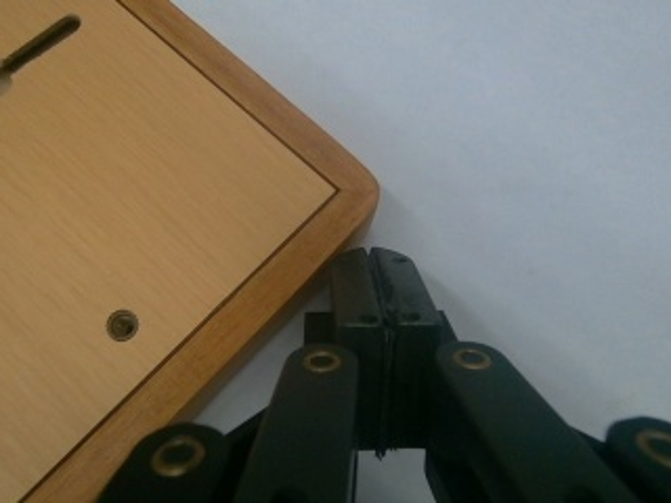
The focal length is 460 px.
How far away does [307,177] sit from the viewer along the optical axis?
0.101 metres

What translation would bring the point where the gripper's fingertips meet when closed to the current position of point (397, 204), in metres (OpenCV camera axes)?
(0.010, -0.019, 0.011)

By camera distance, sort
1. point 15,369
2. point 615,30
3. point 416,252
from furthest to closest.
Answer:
1. point 615,30
2. point 416,252
3. point 15,369

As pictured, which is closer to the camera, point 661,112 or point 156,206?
point 156,206

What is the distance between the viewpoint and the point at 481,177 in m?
0.127

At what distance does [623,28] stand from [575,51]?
0.064ft

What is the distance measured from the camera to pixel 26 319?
8.9cm

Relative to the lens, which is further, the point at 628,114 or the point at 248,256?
the point at 628,114

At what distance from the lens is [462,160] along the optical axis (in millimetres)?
128

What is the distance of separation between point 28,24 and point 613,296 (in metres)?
0.162

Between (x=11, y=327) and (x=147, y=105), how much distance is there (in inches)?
2.17

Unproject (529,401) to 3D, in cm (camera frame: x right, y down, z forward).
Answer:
(2.6, 2.0, 6.1)

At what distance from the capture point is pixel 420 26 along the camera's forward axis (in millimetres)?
140

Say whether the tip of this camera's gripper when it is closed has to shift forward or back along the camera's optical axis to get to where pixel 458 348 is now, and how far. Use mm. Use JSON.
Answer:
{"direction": "back", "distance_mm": 40}

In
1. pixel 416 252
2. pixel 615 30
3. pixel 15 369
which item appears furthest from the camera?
pixel 615 30

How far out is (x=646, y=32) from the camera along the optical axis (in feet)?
0.473

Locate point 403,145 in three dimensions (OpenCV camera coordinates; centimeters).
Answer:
(1.9, -3.0, 12.8)

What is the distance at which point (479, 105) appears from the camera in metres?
0.133

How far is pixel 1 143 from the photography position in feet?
0.326

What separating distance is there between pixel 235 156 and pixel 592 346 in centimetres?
9.9

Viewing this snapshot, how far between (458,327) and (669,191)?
7.4cm

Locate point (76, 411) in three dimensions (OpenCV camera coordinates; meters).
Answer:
(-0.049, 0.030, 0.084)

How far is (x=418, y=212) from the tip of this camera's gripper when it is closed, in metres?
0.025

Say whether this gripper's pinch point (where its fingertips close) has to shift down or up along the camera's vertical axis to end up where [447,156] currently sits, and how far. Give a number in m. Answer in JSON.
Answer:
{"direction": "up", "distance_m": 0.033}

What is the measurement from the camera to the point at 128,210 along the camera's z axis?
96mm

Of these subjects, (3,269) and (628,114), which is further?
(628,114)

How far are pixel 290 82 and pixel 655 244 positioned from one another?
0.111 meters
